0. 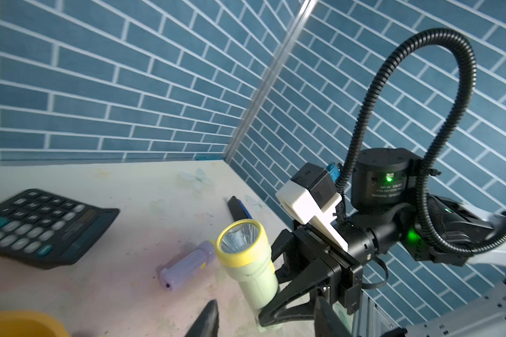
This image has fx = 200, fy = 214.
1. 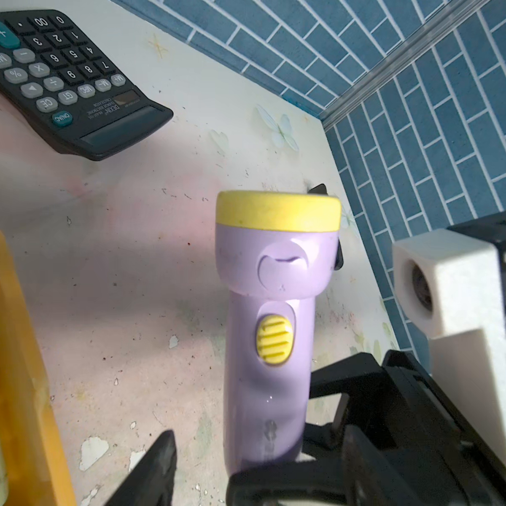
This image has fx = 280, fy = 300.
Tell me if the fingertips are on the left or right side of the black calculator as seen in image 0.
Right.

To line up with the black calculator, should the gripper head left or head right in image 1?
Left.

